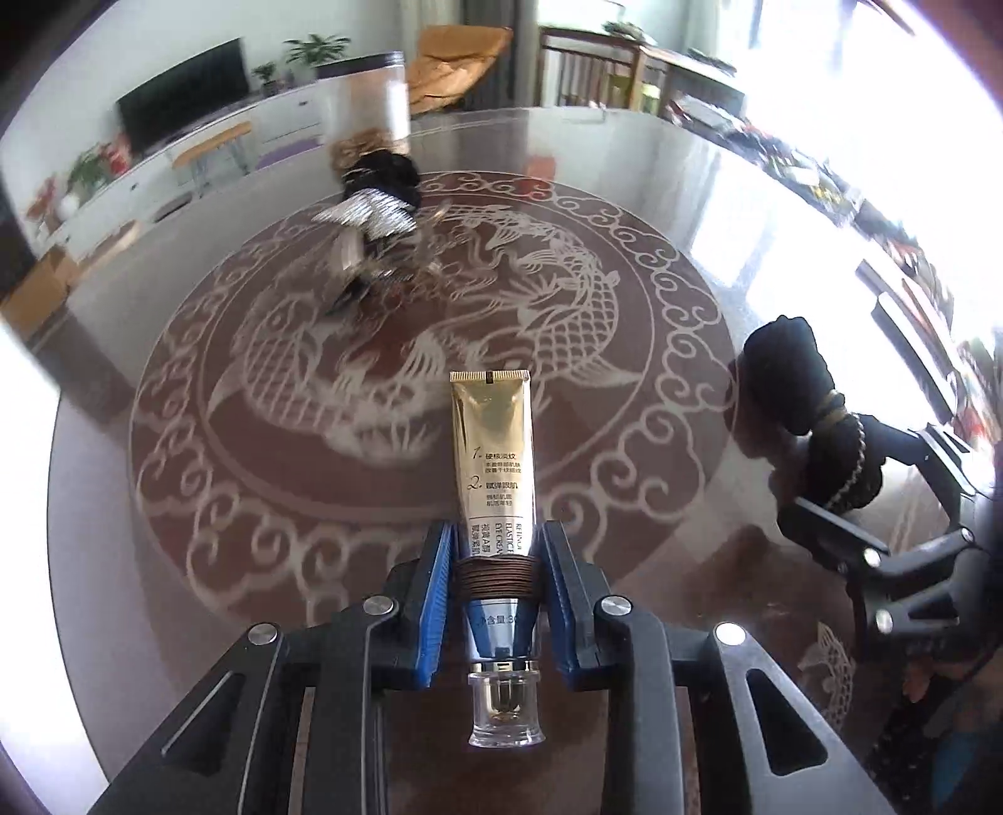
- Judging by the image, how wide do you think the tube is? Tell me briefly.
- 2.2 cm or so.
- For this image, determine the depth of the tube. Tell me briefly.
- Looks like 12.1 cm.
